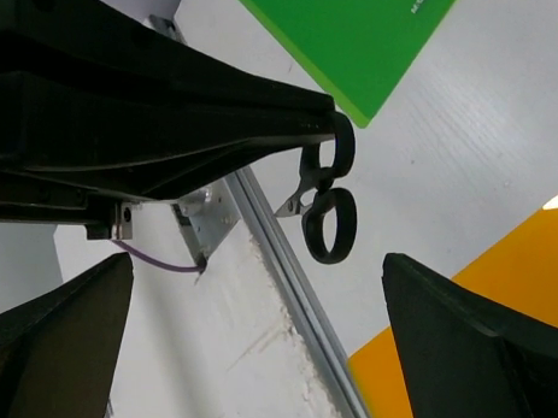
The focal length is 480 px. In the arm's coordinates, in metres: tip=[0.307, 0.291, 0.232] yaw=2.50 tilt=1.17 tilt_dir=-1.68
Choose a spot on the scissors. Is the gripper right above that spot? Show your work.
Scissors: pixel (327, 209)
Where the gripper would land: (337, 258)
Gap right in the picture: about -0.009 m
Gap up in the picture: about 0.018 m
Picture right, in the arm's axes = (cos(yaw), sin(yaw)) = (cos(2.50), sin(2.50)) = (-0.801, 0.598)
Picture up, in the arm's axes = (-sin(yaw), cos(yaw)) = (-0.598, -0.801)
Move = gap right * picture right + gap up * picture up = -0.009 * (-0.801, 0.598) + 0.018 * (-0.598, -0.801) = (-0.004, -0.020) m
Target = tip + move = (0.307, 0.291) + (-0.004, -0.020) = (0.303, 0.271) m
Distance to move = sqrt((-0.004)^2 + (-0.020)^2) = 0.02040 m
Lined up (within 0.02 m)? 0.02040 >= 0.02, so no
